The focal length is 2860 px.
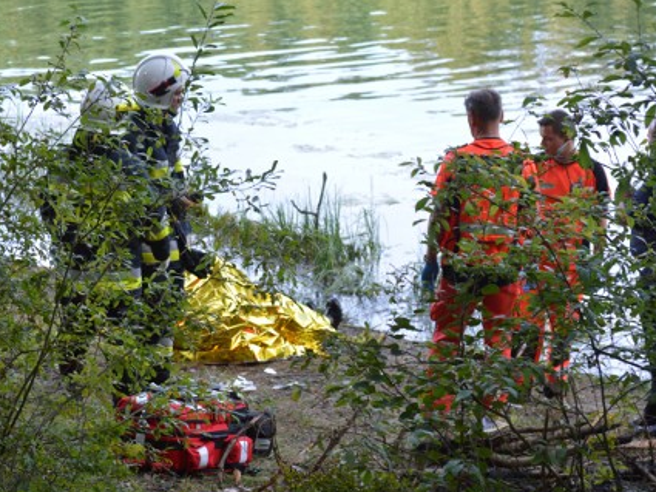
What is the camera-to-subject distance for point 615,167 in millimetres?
6924

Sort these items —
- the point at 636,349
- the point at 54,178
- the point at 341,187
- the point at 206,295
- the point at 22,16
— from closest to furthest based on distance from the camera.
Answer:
the point at 636,349 → the point at 54,178 → the point at 206,295 → the point at 341,187 → the point at 22,16

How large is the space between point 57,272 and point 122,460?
4.72 feet

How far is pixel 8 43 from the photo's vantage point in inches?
1579

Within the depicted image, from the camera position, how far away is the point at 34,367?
25.0ft

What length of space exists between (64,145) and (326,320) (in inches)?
382

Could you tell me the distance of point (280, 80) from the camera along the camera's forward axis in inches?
1376

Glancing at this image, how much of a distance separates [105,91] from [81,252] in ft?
10.2

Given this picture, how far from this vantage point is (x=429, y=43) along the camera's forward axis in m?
38.1

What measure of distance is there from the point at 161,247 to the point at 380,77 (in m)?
21.8

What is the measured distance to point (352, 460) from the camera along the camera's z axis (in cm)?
668

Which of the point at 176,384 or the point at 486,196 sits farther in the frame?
the point at 176,384

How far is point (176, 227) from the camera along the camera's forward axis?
508 inches

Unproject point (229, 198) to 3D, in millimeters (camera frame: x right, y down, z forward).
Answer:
(-827, -401, 23910)

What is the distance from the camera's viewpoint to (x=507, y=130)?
2498 cm

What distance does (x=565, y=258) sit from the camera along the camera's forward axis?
6.54 m

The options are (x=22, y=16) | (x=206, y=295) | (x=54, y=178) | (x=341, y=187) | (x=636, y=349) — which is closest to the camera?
(x=636, y=349)

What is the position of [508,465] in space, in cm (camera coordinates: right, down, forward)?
(65, 79, 1029)

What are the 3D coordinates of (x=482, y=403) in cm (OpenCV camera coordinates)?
(32, 33, 597)

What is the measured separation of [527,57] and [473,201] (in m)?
28.0

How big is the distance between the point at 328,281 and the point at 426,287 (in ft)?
42.9

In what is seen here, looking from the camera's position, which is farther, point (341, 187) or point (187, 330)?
point (341, 187)
